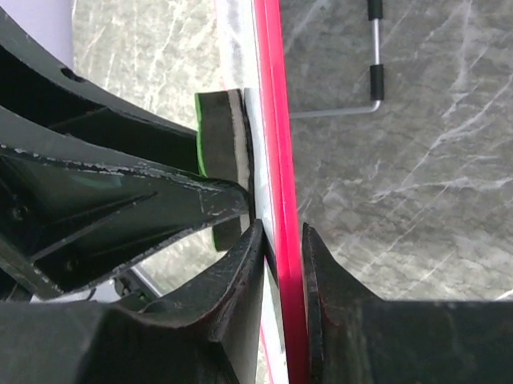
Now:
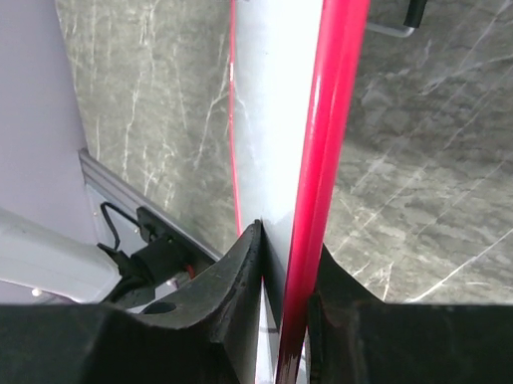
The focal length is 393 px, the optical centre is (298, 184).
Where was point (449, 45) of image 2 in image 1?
[394, 166]
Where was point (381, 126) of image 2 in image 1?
[337, 223]
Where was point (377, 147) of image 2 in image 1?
[333, 240]
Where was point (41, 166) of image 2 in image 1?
hidden
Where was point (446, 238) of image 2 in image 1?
hidden
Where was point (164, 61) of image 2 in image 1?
hidden
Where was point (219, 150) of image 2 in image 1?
hidden
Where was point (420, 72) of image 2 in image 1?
[371, 183]
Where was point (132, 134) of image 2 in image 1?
hidden
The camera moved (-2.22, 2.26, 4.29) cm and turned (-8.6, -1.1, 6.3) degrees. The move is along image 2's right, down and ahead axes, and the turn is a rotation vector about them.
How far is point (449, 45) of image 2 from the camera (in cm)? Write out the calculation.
In image 1: (394, 166)
Lens distortion: small
Corrected for the turn = (394, 166) rotated by (8.6, 1.1, -6.3) degrees = (398, 95)
Parallax in x = 398 − 449 = -51 px
Pixels from centre = 398 − 298 = 100 px
Depth = (focal length × move right − pixels from centre × move ahead) / parallax = (393 × (-2.22) − 100 × 4.29) / (-51) = (-872.46 − 429) / (-51) = -1301.46 / (-51) = 25.5 cm
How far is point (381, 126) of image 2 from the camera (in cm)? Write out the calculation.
In image 1: (337, 223)
Lens distortion: small
Corrected for the turn = (337, 223) rotated by (8.6, 1.1, -6.3) degrees = (345, 159)
Parallax in x = 345 − 381 = -36 px
Pixels from centre = 345 − 298 = 47 px
Depth = (focal length × move right − pixels from centre × move ahead) / parallax = (393 × (-2.22) − 47 × 4.29) / (-36) = (-872.46 − 201.63) / (-36) = -1074.09 / (-36) = 29.8 cm
